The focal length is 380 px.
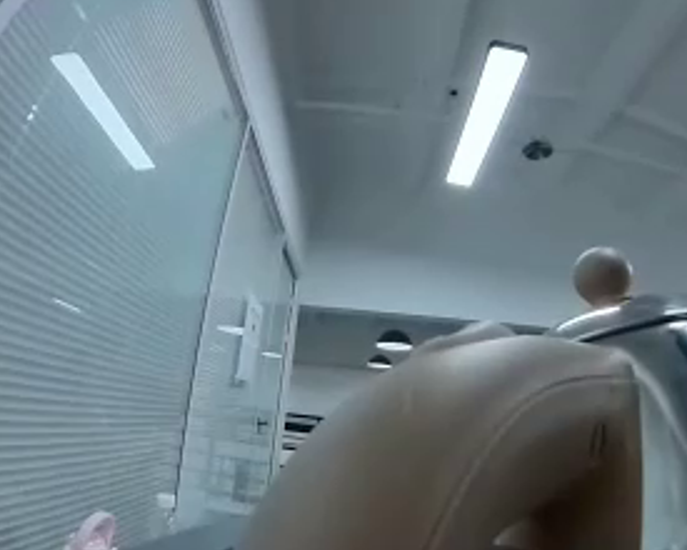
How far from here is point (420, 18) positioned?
7.696ft

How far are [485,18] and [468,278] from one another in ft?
7.51

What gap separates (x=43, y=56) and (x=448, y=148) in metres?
3.38

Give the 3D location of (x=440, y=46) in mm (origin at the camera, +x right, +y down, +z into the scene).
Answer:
(695, -1653, 2525)

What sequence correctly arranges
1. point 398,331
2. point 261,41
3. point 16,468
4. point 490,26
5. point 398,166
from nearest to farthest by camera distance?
point 16,468 → point 261,41 → point 490,26 → point 398,166 → point 398,331

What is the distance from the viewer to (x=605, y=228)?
12.746ft

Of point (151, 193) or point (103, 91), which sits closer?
point (103, 91)

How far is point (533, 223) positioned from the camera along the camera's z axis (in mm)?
3906

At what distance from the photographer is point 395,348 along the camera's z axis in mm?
5026

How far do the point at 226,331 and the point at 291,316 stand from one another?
1793 mm

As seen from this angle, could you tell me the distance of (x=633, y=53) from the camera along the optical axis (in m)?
2.25

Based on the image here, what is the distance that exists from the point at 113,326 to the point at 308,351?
5.30m

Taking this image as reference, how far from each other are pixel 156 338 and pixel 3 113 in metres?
0.72

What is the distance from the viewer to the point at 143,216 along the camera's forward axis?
3.047 ft

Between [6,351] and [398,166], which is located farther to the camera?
[398,166]

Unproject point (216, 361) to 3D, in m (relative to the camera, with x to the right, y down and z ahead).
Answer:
(-0.540, 0.357, 1.510)

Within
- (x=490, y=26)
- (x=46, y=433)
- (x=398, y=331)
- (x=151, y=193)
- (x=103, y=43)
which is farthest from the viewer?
(x=398, y=331)

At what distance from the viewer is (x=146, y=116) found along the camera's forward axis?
0.89m

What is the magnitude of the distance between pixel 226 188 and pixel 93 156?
2.673ft

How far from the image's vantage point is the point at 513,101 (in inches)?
115.24

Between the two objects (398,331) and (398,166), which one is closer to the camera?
(398,166)

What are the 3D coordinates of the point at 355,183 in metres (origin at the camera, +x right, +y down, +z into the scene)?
(0.135, -0.985, 4.056)

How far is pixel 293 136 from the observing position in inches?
105.55
